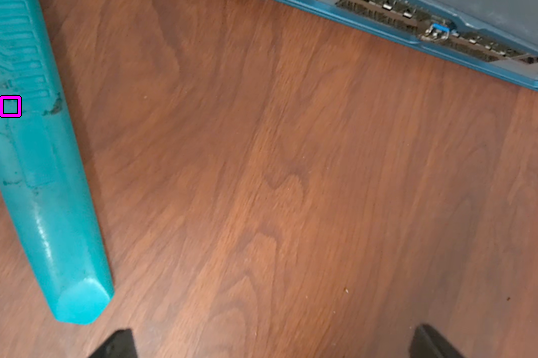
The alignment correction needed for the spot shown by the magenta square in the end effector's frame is 10 centimetres to the left and 5 centimetres up.
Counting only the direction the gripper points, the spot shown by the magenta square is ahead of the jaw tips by 5 centimetres.
